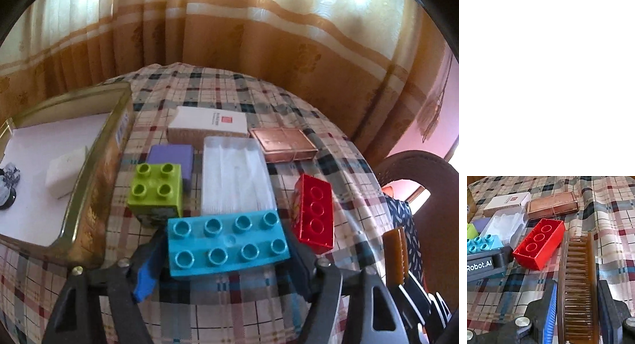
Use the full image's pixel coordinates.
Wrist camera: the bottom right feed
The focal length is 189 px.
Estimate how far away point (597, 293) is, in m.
0.107
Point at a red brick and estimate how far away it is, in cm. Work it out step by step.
Position in the image: (540, 247)
Edge pixels: (523, 267), (558, 220)
Size in pixels = √((558 - 523)² + (267 - 220)²) = 59 px
Real size ≈ 6.9 cm
Depth = focal length · real size / size in pixels = 189 · 6.9 / 59 = 22.1 cm
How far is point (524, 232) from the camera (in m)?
0.253
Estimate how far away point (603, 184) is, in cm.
30.2
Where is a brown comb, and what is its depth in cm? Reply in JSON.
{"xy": [578, 292], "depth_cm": 11.0}
